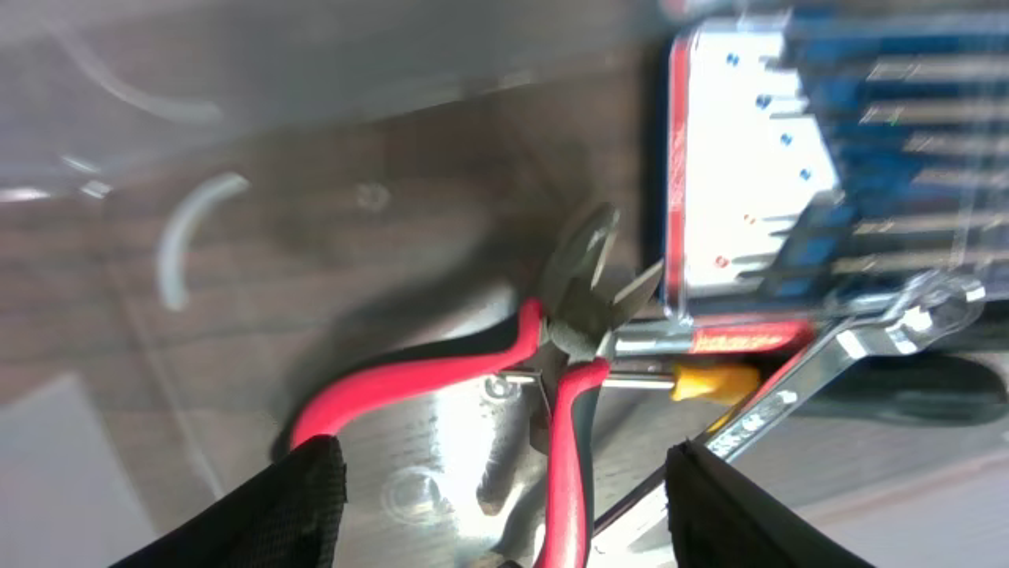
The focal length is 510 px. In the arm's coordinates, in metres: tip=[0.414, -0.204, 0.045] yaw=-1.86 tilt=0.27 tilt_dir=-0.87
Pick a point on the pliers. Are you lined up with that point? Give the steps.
Pliers: pixel (569, 317)
Going straight down, the gripper lands at: (479, 369)
Offset right in the image ≈ 0.019 m
Offset up in the image ≈ 0.021 m
Image right, in the arm's axes = (cos(yaw), sin(yaw)) = (cos(-1.86), sin(-1.86)) = (-0.285, -0.958)
Image up, in the arm's axes = (-sin(yaw), cos(yaw)) = (0.958, -0.285)
Move = offset right × image right + offset up × image up = 0.019 × (-0.285, -0.958) + 0.021 × (0.958, -0.285) = (0.015, -0.024) m
Target = tip + move = (0.414, -0.204) + (0.015, -0.024) = (0.429, -0.228) m
Length of the move = √(0.015² + (-0.024)²) = 0.028 m
Lined up (within 0.02 m)? 0.028 ≥ 0.02, so no
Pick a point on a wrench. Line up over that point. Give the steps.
Wrench: pixel (937, 305)
Going straight down, the gripper lands at: (479, 369)
Offset right in the image ≈ 0.106 m
Offset up in the image ≈ 0.024 m
Image right, in the arm's axes = (cos(yaw), sin(yaw)) = (cos(-1.86), sin(-1.86)) = (-0.285, -0.958)
Image up, in the arm's axes = (-sin(yaw), cos(yaw)) = (0.958, -0.285)
Move = offset right × image right + offset up × image up = 0.106 × (-0.285, -0.958) + 0.024 × (0.958, -0.285) = (-0.007, -0.108) m
Target = tip + move = (0.414, -0.204) + (-0.007, -0.108) = (0.407, -0.312) m
Length of the move = √((-0.007)² + (-0.108)²) = 0.108 m
Already lined up (within 0.02 m)? 0.108 ≥ 0.02, so no
